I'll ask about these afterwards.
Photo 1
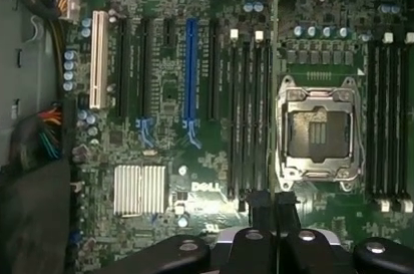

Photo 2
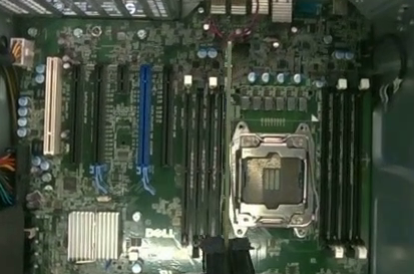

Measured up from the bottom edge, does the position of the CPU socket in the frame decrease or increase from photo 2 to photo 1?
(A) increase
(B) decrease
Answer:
(A) increase
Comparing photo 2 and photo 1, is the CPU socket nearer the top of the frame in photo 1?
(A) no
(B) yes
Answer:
(B) yes
